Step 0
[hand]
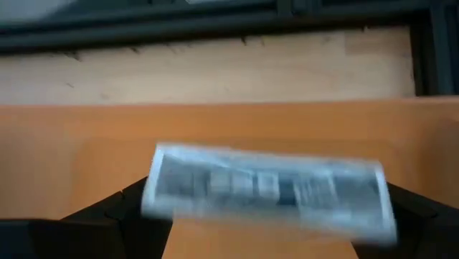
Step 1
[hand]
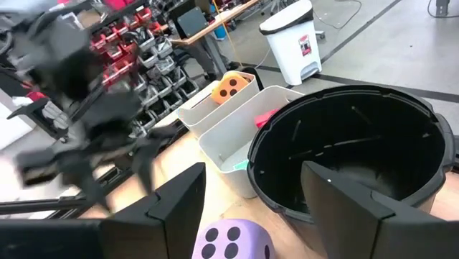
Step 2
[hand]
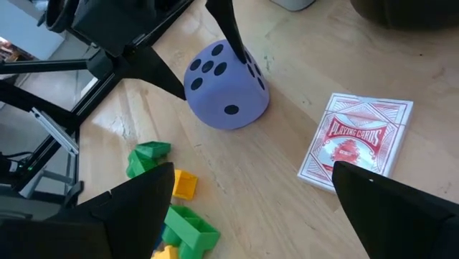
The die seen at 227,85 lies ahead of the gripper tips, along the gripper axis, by 147 mm.
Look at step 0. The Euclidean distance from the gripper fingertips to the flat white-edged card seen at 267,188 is 35 mm.
